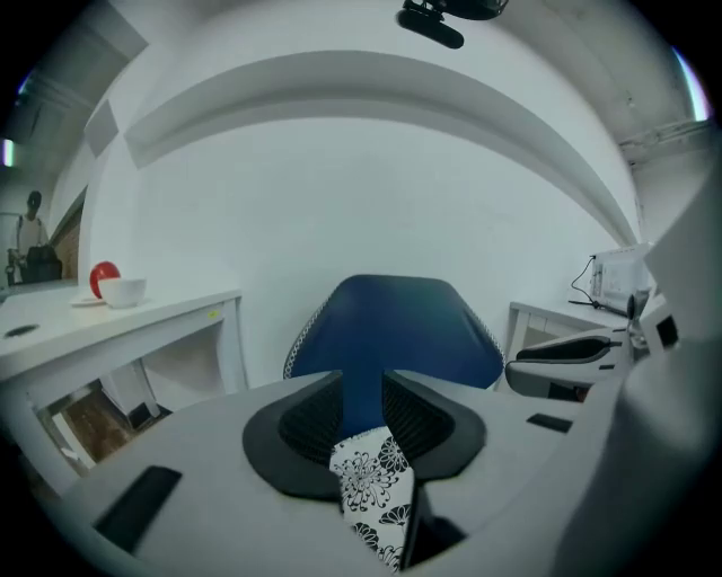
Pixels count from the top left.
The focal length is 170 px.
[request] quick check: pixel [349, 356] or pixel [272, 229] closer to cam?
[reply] Pixel [349, 356].
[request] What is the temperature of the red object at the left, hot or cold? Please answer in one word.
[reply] Unknown
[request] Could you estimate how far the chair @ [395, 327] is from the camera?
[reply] 323 mm.
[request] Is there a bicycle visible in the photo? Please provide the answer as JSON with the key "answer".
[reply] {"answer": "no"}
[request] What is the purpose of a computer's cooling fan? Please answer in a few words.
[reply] To prevent overheating
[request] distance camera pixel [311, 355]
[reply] 292 mm.
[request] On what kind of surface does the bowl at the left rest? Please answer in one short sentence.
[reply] It rests on a white tabletop.
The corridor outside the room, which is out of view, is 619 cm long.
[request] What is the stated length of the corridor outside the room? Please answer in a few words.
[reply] 619 cm
